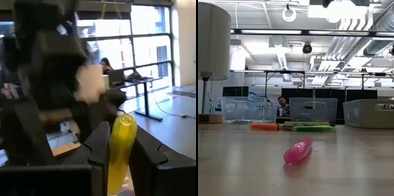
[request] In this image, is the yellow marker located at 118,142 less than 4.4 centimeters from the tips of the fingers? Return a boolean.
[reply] true
